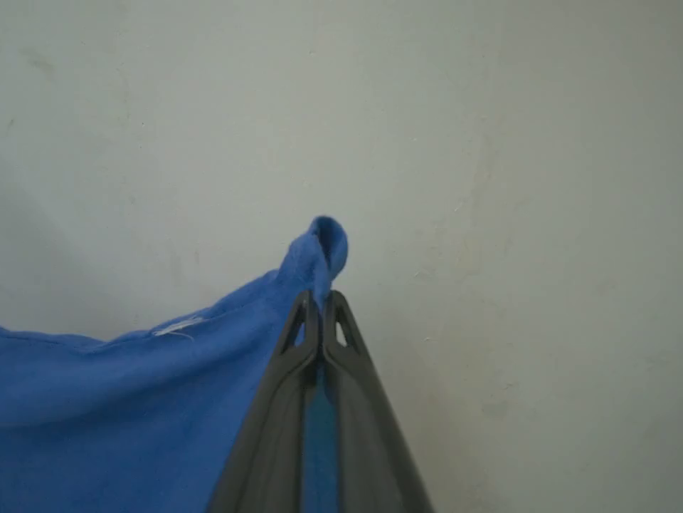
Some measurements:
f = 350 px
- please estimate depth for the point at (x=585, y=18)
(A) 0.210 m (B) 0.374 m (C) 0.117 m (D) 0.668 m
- (A) 0.210 m
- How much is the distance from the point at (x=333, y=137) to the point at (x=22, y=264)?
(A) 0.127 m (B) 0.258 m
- (B) 0.258 m
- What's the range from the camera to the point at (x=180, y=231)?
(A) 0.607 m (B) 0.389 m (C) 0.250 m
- (C) 0.250 m
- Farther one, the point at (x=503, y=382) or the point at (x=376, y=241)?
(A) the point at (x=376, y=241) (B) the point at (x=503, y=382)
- (B) the point at (x=503, y=382)
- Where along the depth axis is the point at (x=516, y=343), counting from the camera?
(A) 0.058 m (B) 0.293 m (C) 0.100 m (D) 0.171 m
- (B) 0.293 m
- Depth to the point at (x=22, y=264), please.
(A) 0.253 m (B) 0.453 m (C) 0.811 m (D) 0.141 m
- (A) 0.253 m
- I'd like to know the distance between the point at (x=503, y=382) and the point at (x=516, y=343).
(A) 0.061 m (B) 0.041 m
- (B) 0.041 m
